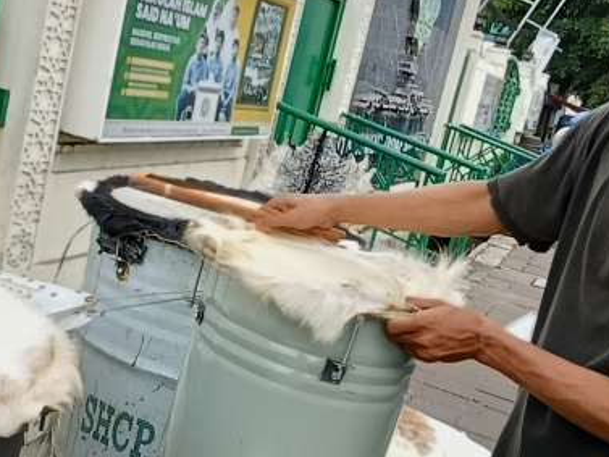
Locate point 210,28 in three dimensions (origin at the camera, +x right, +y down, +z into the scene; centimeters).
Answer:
(-54, -113, 537)

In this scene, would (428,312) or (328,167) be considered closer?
(428,312)

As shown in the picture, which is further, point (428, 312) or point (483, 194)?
point (483, 194)

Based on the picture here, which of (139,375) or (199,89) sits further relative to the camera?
(199,89)

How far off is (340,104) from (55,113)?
524 centimetres

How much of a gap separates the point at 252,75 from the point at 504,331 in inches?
183

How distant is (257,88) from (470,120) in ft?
46.2

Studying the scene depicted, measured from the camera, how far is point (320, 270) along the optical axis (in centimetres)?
197

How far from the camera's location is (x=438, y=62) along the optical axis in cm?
1406

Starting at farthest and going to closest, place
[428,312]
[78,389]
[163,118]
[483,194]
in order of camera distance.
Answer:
[163,118] > [483,194] > [428,312] > [78,389]

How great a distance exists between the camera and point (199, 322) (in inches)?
81.0

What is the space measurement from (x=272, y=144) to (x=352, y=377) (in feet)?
19.2

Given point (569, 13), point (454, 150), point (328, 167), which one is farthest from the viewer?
point (569, 13)

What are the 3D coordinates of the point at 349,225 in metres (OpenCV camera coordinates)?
(0.11, -0.01, 2.43)

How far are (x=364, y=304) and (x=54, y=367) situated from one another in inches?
27.8

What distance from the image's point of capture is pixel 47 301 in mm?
1809

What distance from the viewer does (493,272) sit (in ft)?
37.7

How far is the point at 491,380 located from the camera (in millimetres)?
6954

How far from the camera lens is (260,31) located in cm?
622

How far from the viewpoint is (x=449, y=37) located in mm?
14382

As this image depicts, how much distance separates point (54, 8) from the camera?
383cm

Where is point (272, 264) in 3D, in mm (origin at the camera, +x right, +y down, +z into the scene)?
(-69, 72, 1946)

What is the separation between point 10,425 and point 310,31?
7.14 metres
